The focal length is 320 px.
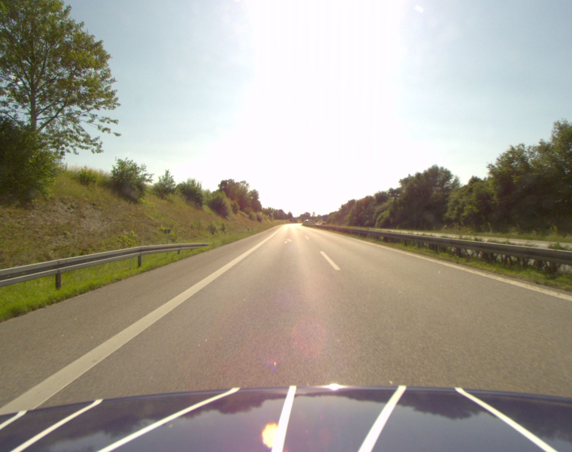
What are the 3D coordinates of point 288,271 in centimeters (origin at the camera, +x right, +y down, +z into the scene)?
(9, 150, 1059)

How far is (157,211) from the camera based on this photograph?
29970 mm

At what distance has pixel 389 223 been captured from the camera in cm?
7268

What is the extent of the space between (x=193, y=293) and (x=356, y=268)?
5.67 metres

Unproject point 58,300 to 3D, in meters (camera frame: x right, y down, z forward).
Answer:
(-4.71, 1.55, 6.80)

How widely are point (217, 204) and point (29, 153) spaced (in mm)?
42973

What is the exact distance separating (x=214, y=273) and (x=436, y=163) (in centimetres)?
5986

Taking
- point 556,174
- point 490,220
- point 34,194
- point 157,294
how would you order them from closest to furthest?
1. point 157,294
2. point 34,194
3. point 556,174
4. point 490,220

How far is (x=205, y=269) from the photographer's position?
11.8 meters

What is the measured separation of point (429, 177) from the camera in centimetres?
5909

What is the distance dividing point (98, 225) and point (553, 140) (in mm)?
40035

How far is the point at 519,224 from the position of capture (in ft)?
111

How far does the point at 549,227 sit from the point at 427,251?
2159 centimetres

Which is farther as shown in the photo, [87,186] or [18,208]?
[87,186]

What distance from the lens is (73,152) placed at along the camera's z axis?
21105 millimetres

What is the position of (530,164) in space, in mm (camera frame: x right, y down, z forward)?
(26425, -6592, 34264)

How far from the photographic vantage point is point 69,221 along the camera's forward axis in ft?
53.5

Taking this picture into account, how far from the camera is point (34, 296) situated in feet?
26.9

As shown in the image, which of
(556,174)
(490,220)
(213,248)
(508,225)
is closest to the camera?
(213,248)

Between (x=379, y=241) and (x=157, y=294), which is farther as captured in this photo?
(x=379, y=241)

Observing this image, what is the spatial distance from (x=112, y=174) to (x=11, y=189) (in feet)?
39.9

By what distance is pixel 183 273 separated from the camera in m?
11.0

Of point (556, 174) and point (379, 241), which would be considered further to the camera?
point (556, 174)
